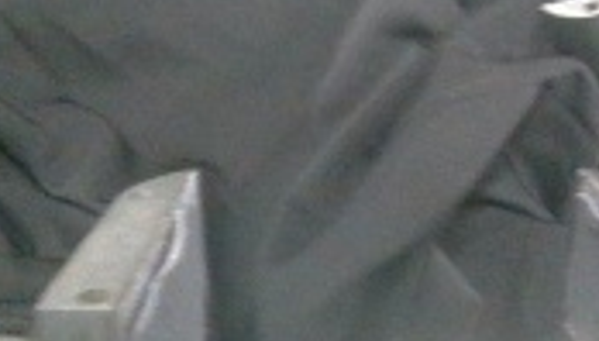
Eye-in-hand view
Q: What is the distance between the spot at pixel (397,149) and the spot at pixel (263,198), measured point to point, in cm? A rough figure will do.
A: 3 cm
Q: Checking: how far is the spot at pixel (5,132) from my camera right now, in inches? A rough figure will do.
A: 6 in
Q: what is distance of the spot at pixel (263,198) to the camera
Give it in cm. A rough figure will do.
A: 16 cm
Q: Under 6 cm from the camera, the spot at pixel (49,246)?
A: no
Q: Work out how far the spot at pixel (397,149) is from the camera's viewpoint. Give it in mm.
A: 171 mm
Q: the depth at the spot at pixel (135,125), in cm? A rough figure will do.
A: 16 cm
